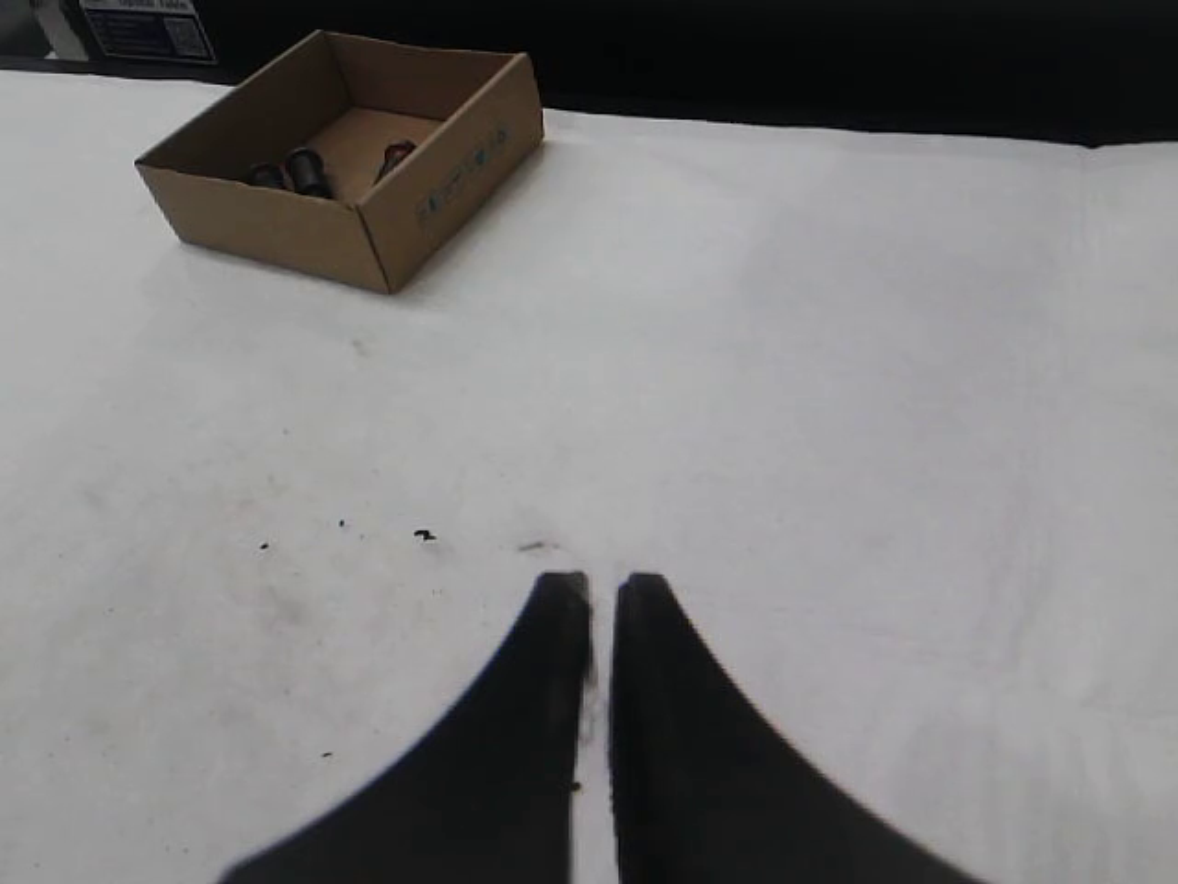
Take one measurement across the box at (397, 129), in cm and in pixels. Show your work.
True size ~ 19.8 cm
Edges: (228, 253), (502, 53)
Size in the image = sqrt((502 - 228)**2 + (253 - 53)**2) = 339 px
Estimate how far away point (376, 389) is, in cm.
40.4
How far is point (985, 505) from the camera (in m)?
0.313
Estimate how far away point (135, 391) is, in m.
0.430
